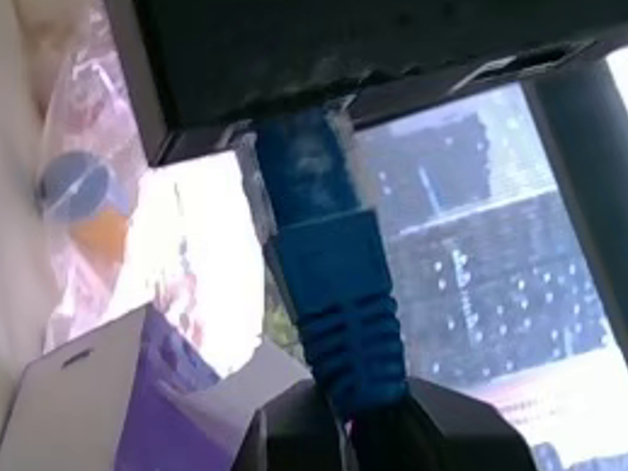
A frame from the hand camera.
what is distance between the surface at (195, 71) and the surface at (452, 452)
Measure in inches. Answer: 1.5 in
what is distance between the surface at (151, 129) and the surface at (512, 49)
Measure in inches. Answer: 1.3 in
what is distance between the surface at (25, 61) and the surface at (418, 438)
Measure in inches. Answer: 18.0 in
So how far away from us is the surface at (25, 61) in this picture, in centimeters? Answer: 49.4 cm
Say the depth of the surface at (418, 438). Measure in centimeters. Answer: 7.8 cm
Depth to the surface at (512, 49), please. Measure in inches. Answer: 3.6 in
